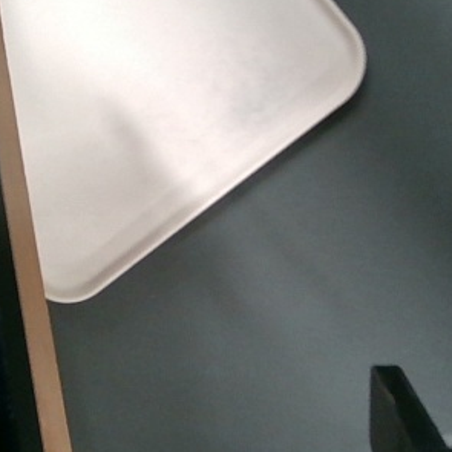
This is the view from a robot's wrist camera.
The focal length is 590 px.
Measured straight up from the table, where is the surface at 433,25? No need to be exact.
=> 0cm
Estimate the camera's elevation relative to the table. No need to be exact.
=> 39cm
